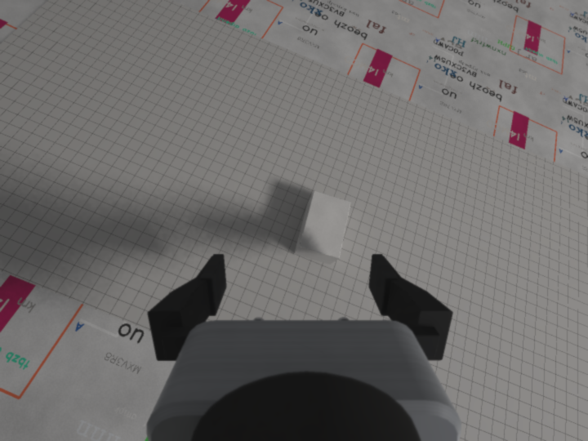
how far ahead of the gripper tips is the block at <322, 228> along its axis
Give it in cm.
4.3 cm

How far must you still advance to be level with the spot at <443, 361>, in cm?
1.4 cm

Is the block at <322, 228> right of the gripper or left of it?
right

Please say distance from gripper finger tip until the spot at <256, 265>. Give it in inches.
2.2 in

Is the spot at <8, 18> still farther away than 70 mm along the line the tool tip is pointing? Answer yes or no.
yes

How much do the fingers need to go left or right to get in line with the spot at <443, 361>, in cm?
11.2 cm to the right

